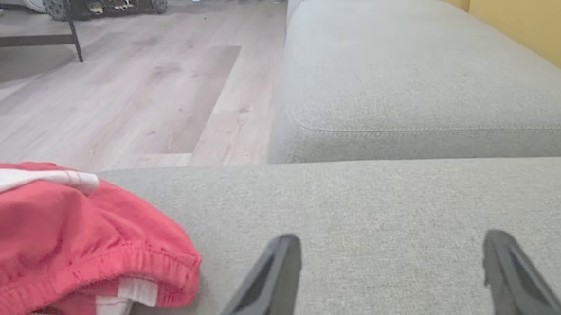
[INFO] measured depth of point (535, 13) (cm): 104.4
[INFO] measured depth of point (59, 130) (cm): 156.3
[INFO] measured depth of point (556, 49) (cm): 93.7
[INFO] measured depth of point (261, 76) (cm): 201.9
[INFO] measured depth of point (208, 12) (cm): 328.7
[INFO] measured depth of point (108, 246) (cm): 26.3
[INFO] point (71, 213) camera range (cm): 27.2
